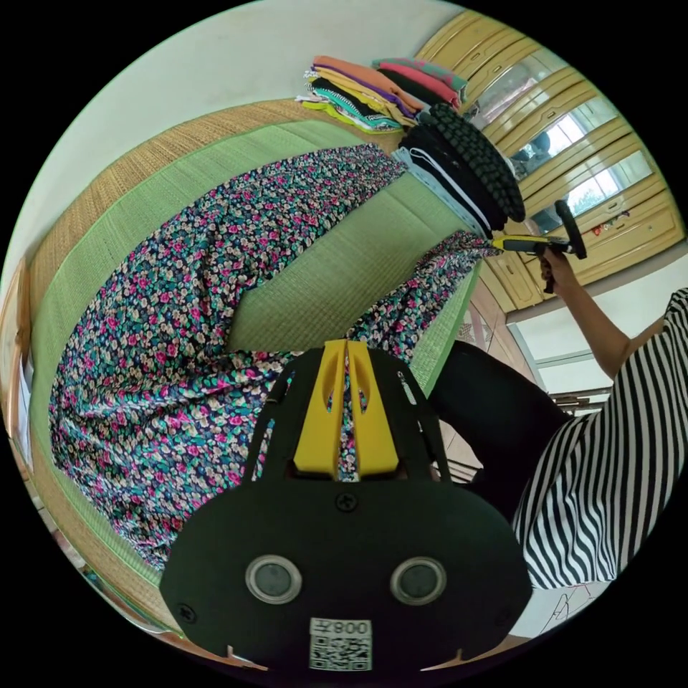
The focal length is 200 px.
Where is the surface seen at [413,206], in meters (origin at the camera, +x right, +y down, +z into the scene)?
(0.163, -0.351, 0.407)

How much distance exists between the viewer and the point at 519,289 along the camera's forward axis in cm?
118.4

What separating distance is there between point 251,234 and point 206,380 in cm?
22.5

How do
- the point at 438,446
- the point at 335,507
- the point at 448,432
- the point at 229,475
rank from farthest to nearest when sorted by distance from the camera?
the point at 448,432
the point at 229,475
the point at 438,446
the point at 335,507

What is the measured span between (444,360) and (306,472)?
0.328 metres

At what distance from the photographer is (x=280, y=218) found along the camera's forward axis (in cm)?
28.3

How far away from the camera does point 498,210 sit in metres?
0.401

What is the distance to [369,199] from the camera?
36.0cm

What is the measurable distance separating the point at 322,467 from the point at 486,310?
5.583 feet

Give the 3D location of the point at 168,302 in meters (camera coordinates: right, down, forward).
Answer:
(-0.247, -0.067, 0.210)

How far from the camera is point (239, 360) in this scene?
0.220 meters

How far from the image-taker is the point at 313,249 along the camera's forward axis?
297mm

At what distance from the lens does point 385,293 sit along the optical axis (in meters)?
0.326

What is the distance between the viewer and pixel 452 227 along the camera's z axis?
1.463 ft

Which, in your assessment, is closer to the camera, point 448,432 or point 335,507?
point 335,507

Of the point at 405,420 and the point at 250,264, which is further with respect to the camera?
the point at 250,264

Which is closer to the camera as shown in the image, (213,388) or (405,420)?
(405,420)

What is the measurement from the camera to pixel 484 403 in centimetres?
31.6

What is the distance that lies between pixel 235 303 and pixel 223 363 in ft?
0.268

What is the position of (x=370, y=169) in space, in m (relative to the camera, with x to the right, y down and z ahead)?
(0.059, -0.450, 0.383)

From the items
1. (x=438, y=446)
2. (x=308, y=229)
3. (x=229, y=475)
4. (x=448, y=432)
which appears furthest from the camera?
(x=448, y=432)

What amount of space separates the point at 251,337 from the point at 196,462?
7.22 inches

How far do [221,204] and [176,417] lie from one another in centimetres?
34.2
